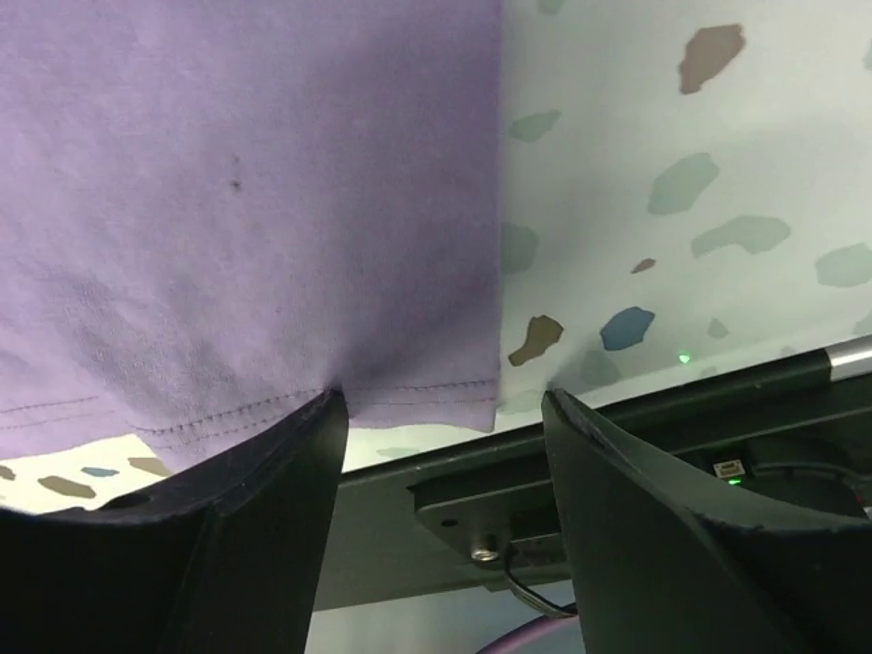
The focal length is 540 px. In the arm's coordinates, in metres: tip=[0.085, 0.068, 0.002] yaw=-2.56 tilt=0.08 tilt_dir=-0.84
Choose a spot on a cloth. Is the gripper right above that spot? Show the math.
Cloth: at (250, 224)
Spot straight below the gripper: (441, 399)
Gap right in the picture ~ -0.036 m
Gap up in the picture ~ 0.061 m
Picture right, in the arm's axes = (cos(yaw), sin(yaw)) = (cos(-2.56), sin(-2.56)) = (-0.836, -0.549)
Picture up, in the arm's axes = (-sin(yaw), cos(yaw)) = (0.549, -0.836)
Move = gap right * picture right + gap up * picture up = -0.036 * (-0.836, -0.549) + 0.061 * (0.549, -0.836) = (0.064, -0.031) m
Target = tip + move = (0.085, 0.068) + (0.064, -0.031) = (0.149, 0.037) m
Distance to move = sqrt(0.064**2 + (-0.031)**2) = 0.071 m
Lined up (within 0.02 m)? 0.071 >= 0.02, so no
